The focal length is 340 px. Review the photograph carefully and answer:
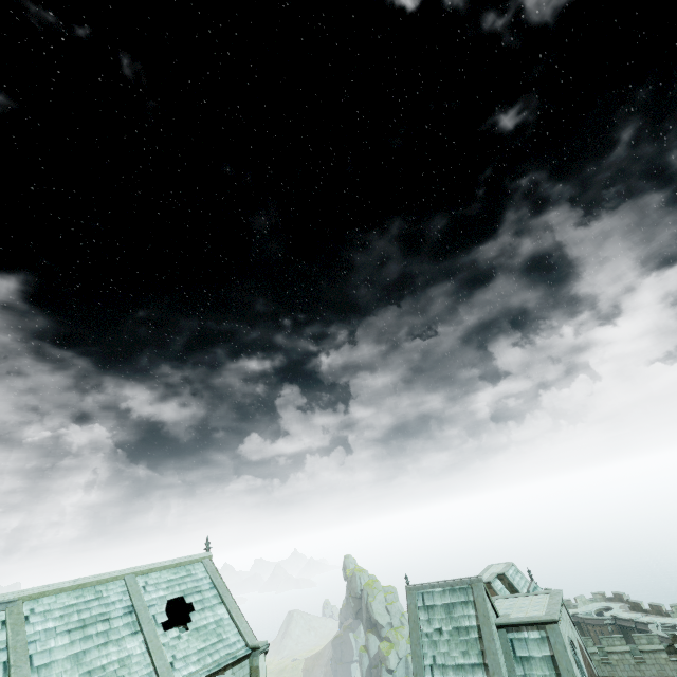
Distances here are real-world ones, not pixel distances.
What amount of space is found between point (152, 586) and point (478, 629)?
828 inches

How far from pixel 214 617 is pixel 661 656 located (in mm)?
40917

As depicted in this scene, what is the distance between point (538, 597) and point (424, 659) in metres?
9.61

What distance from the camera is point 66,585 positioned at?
64.3 ft

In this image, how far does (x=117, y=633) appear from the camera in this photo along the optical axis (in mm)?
18922

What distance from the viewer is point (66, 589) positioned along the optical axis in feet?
63.9

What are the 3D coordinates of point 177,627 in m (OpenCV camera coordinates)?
(-10.98, 19.70, 23.05)

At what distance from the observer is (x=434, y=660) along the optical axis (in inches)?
829

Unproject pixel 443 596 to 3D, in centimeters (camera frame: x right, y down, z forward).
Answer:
(711, 1741, 2288)

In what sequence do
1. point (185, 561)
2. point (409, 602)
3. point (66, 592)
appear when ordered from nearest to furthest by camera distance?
1. point (66, 592)
2. point (409, 602)
3. point (185, 561)

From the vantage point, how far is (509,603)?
24.5m

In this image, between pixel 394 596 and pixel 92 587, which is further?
pixel 394 596

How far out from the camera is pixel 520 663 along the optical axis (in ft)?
64.8

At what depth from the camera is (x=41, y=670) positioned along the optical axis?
52.2 feet

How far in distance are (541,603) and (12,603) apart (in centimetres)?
3138

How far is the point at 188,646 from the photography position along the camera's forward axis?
20.2 metres

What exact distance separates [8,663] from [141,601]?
6.40 meters

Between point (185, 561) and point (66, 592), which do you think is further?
point (185, 561)

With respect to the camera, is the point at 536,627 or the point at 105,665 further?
the point at 536,627

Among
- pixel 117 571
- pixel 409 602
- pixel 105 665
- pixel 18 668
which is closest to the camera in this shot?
pixel 18 668

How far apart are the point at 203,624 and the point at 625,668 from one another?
4002 cm

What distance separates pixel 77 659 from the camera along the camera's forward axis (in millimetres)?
16953

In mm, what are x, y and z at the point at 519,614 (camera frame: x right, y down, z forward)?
(11740, 17833, 21906)
